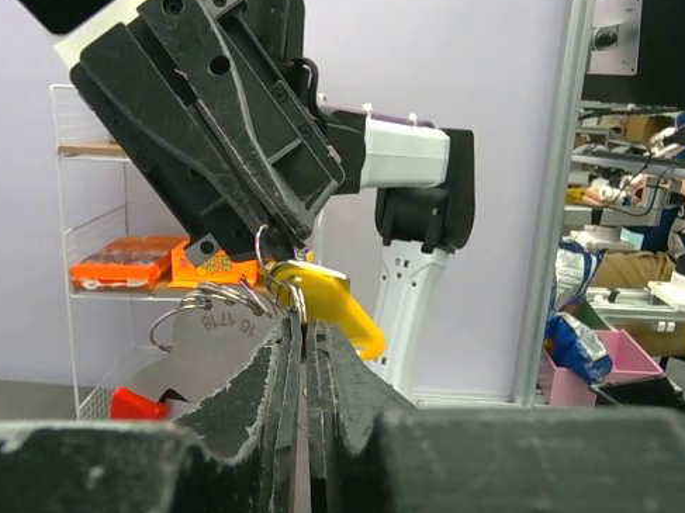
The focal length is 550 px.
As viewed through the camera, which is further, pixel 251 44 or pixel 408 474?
pixel 251 44

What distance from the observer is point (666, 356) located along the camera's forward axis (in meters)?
1.35

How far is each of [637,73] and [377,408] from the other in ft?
3.10

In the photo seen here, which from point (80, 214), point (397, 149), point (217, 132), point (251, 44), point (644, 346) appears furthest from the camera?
point (644, 346)

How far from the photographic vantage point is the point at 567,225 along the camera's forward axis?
94.2 centimetres

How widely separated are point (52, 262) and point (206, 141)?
82.1cm

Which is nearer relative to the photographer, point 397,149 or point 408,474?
point 408,474

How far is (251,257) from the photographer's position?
0.22m

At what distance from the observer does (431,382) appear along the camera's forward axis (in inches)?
36.60

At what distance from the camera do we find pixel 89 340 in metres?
0.88

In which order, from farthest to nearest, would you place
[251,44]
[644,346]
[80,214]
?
[644,346]
[80,214]
[251,44]

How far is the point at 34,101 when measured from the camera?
2.681 feet

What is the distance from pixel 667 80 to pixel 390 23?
420 mm

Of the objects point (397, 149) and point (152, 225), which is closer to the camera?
point (397, 149)

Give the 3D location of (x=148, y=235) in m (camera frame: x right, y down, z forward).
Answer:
(-0.283, -0.031, 0.791)

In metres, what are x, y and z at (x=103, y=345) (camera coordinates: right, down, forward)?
(-0.392, 0.145, 0.883)

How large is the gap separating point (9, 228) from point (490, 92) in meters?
0.78

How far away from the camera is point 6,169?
2.776ft

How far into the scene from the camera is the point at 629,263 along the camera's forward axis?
56.81 inches

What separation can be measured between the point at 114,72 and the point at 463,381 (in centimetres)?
83.0

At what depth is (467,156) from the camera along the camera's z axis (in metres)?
0.55

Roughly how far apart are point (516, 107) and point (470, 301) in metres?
0.30

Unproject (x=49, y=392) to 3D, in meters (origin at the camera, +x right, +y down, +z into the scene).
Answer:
(-0.480, 0.224, 0.877)
